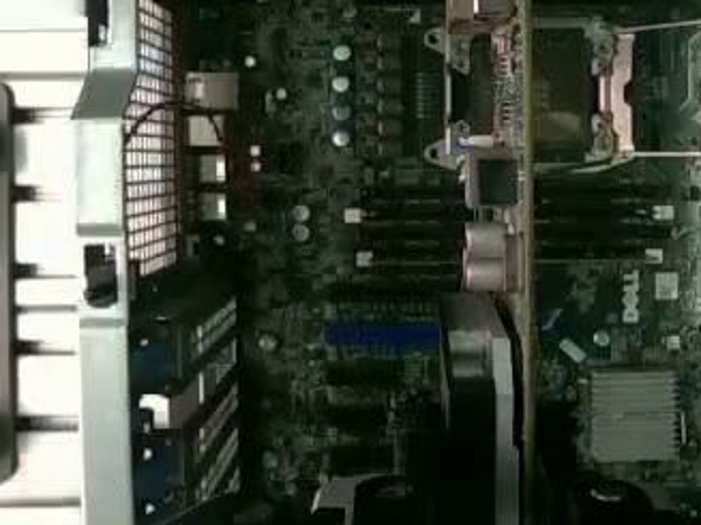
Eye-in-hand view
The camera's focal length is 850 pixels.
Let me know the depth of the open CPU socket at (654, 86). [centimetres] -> 39.6 cm.
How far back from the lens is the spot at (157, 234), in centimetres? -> 36.1 cm.
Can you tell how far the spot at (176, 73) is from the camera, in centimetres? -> 38.2 cm.
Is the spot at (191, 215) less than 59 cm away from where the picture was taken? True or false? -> True.
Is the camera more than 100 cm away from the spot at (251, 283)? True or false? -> False.
